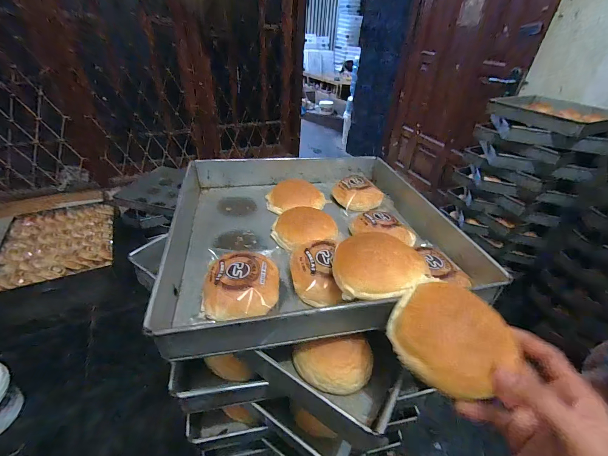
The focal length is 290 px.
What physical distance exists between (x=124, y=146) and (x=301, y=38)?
131.2 cm

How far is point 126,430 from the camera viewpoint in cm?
95.2

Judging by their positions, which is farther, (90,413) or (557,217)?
(557,217)

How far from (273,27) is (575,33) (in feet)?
5.335

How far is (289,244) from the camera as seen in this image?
17.82 inches

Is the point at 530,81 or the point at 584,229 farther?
the point at 530,81

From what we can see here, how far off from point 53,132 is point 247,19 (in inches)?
48.85

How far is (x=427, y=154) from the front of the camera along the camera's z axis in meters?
2.220

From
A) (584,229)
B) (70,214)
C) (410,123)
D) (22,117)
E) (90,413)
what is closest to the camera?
(90,413)

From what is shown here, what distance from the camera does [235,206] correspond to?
56.5 centimetres

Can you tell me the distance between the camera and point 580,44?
146.4 cm

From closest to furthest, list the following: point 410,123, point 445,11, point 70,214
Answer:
point 70,214 → point 445,11 → point 410,123

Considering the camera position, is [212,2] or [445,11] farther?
[445,11]

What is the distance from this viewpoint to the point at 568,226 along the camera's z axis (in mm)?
1299

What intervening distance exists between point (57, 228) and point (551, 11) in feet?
8.914

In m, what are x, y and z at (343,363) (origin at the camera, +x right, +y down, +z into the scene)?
(0.047, 0.163, 0.343)

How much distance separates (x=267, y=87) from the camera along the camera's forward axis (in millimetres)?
1931

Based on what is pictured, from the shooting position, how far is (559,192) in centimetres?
131.3

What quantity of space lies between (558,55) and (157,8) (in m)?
2.140

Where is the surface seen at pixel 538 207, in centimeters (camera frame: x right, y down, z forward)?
(112.8, -9.7, 137.5)

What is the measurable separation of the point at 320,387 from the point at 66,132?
1.921m

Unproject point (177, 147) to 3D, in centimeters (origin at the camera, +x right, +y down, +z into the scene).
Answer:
(-80.8, -51.2, 182.3)

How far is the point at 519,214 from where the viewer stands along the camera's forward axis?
141.3 cm
